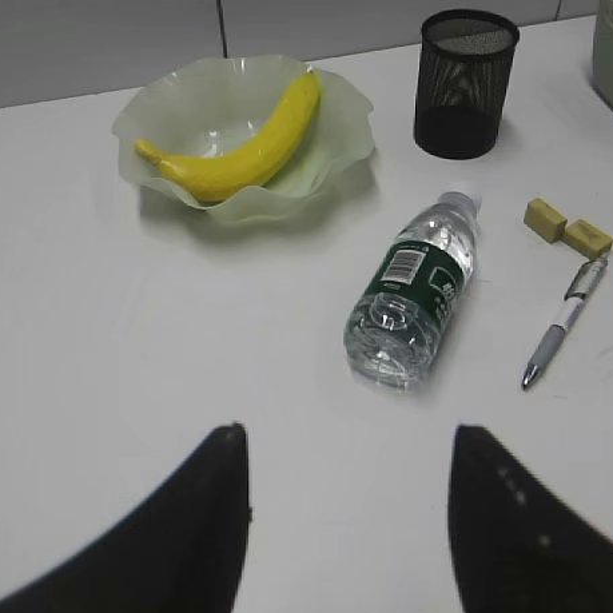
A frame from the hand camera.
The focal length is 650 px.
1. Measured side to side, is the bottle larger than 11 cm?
no
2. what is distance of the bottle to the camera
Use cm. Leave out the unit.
39.0
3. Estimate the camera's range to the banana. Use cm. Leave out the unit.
52.1
